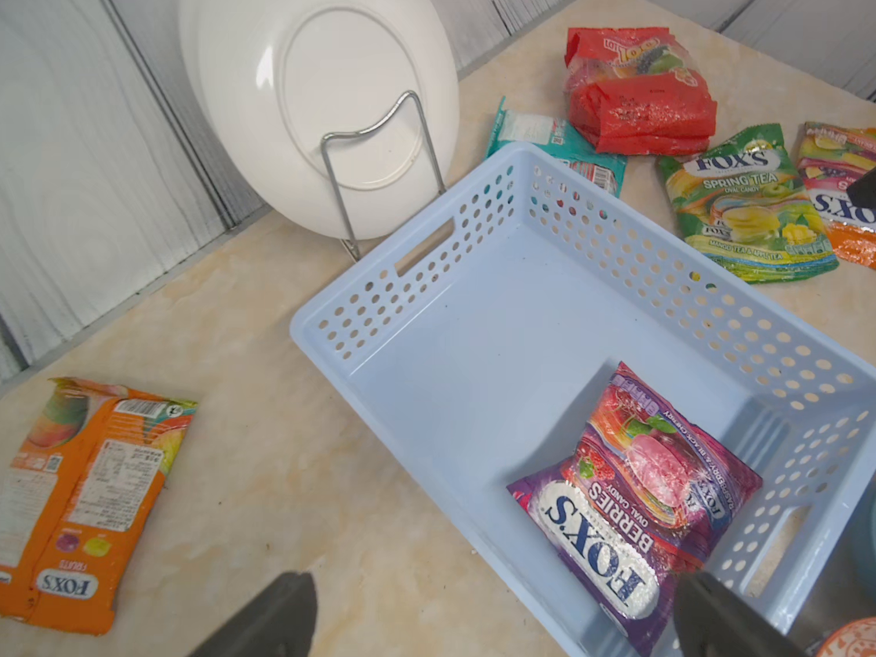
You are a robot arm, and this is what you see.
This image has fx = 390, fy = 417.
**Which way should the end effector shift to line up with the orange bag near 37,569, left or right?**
Left

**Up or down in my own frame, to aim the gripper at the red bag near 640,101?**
Up

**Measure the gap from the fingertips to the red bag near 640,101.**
44.7 centimeters

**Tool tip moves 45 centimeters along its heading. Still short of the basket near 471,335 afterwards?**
No

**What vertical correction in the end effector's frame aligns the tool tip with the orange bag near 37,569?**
Down 15.8 centimeters

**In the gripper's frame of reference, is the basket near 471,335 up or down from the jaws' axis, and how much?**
Down 5.1 centimeters

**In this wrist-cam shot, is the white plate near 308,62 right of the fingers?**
No

